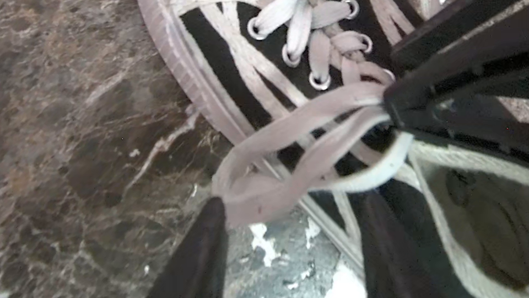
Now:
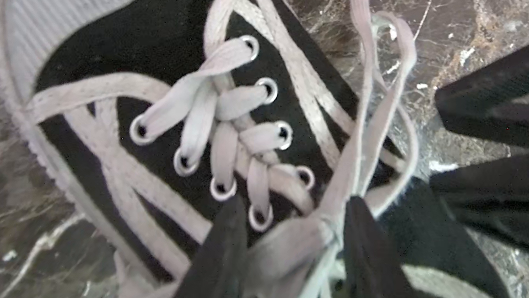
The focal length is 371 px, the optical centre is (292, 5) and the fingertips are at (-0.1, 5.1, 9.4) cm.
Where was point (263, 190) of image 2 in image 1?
[356, 76]
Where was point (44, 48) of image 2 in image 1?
out of view
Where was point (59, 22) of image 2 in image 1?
out of view
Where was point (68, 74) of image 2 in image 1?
out of view
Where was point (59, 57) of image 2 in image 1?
out of view
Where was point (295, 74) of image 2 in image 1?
out of view
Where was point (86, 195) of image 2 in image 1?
[213, 75]
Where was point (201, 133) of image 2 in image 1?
[302, 35]
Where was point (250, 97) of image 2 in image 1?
[339, 9]
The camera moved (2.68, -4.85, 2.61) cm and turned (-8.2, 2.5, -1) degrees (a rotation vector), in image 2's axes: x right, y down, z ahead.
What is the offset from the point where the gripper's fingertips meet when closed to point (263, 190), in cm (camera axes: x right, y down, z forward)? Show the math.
Match in image 1: (356, 76)
Lens distortion: small
With the camera's turn undone = (356, 76) rotated by (8.2, -2.5, 1) degrees = (338, 23)
Disparity in y = 23 - 190 = -167 px
Pixels from centre = 23 - 5 = 18 px
Depth = (focal length · move down - pixels from centre · move ahead) / disparity = (371 · (-4.85) - 18 · 2.61) / (-167) = (-1799.35 - 46.98) / (-167) = -1846.33 / (-167) = 11.1 cm
Right of the camera ≈ -0.8 cm
Down from the camera ≈ 5.2 cm
From the fingertips = (right, down, depth) - fingertips = (-0.8, 5.2, 11.1) - (-0.1, 5.1, 9.4) = (-0.7, 0.1, 1.7) cm
Is that point where the fingertips would close? maybe
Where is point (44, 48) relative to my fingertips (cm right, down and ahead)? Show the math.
Match in image 1: out of view, so can't triangulate
Estimated depth ≈ 10.7 cm
Right of the camera = (x - centre x) · depth / focal length = (44 - 292) · 10.7 / 371 = -7.2 cm
Down from the camera = (y - centre y) · depth / focal length = (48 - 5) · 10.7 / 371 = 1.2 cm
From the fingertips = (right, down, depth) - fingertips = (-7.2, 1.2, 10.7) - (-0.1, 5.1, 9.4) = (-7.1, -3.9, 1.3) cm
Is that point where the fingertips would close? no
